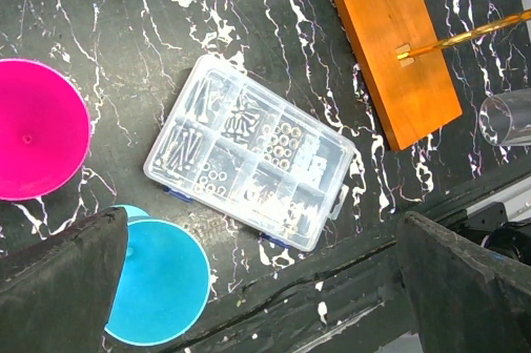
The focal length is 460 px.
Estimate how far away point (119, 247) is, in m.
0.14
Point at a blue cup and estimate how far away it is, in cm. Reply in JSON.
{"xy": [165, 274], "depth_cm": 35.6}
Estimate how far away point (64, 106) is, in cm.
29.7
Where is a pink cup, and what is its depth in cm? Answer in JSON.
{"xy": [14, 115], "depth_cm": 31.9}
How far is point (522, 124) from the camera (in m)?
0.43
